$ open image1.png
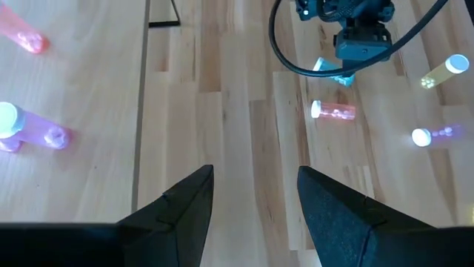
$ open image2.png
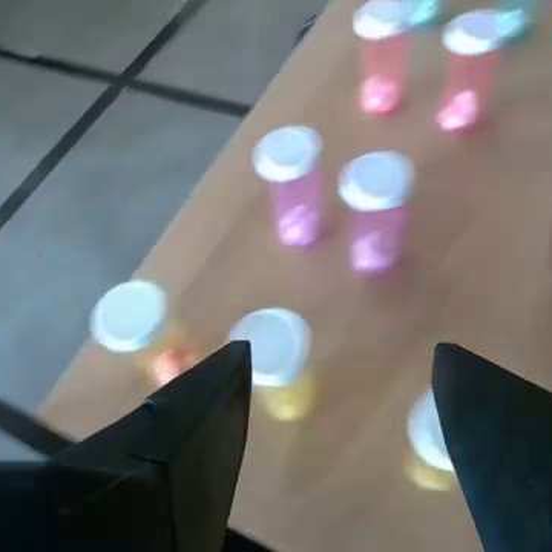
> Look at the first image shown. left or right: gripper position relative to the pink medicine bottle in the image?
Right.
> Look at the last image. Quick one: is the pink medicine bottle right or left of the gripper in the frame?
Right.
